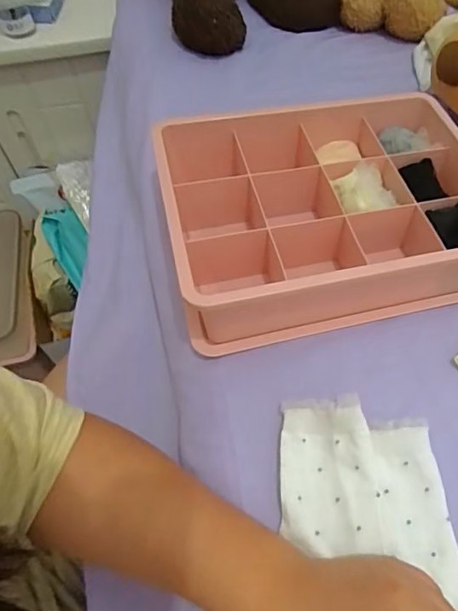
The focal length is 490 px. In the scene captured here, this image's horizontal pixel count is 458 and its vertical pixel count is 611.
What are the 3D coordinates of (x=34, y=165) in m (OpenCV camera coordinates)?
(-0.328, -0.250, 0.937)

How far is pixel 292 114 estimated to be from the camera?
1.597ft

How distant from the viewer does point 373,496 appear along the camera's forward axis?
0.333 meters

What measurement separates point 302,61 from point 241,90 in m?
0.096

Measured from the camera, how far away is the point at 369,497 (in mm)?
333

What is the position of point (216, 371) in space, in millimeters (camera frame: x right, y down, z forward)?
(-4, 55, 410)

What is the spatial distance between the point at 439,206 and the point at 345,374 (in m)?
0.181

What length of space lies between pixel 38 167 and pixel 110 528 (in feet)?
2.490

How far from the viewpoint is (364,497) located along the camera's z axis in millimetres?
334

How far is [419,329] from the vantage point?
1.327 feet

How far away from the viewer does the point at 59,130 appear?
34.83 inches

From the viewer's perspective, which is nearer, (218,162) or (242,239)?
(242,239)

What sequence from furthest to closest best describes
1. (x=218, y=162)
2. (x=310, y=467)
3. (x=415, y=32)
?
1. (x=415, y=32)
2. (x=218, y=162)
3. (x=310, y=467)

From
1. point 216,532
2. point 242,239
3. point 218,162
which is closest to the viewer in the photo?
point 216,532

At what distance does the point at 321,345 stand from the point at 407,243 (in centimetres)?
12.5

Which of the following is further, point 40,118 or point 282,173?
point 40,118

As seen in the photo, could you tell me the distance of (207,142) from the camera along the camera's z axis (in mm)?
496

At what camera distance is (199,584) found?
0.304 metres

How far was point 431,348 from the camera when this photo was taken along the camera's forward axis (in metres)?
0.392

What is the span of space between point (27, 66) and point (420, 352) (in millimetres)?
740

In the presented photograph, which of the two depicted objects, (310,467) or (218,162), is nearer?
(310,467)

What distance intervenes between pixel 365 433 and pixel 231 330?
0.133 meters

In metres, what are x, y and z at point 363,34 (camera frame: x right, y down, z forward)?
(0.207, -0.402, 0.689)
